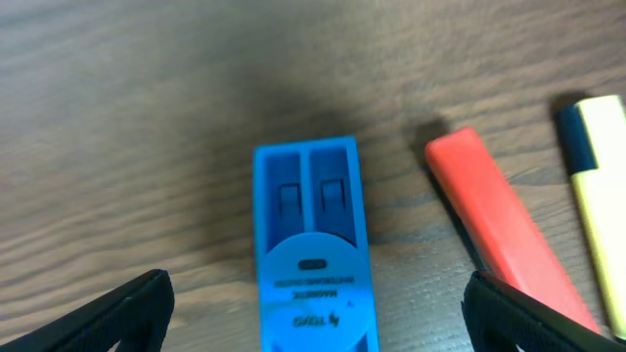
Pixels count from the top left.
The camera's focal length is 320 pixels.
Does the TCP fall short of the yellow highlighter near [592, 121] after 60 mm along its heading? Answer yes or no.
Yes.
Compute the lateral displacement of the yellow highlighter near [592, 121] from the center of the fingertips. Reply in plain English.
130 mm to the right, approximately.
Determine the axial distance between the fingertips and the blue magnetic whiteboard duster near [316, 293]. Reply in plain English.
Around 31 mm forward.
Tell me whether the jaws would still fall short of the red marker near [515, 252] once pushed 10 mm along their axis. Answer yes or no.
Yes.
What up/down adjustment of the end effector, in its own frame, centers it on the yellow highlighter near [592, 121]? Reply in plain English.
The up/down offset of the yellow highlighter near [592, 121] from the tool axis, in the tool frame, is 31 mm up.
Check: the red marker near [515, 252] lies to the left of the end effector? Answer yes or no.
No.
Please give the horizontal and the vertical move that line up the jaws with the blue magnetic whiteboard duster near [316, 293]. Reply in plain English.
1 mm to the right and 34 mm down, then it's aligned.
